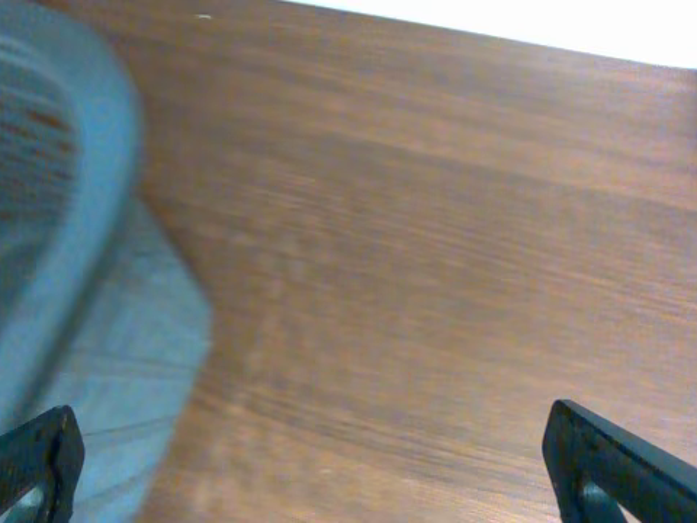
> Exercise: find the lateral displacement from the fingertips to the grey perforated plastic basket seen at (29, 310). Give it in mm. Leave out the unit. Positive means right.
-81
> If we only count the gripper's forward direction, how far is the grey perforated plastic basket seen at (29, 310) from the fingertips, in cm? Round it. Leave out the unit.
4
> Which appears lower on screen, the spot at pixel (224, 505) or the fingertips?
the spot at pixel (224, 505)
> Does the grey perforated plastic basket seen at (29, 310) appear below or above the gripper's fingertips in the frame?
above
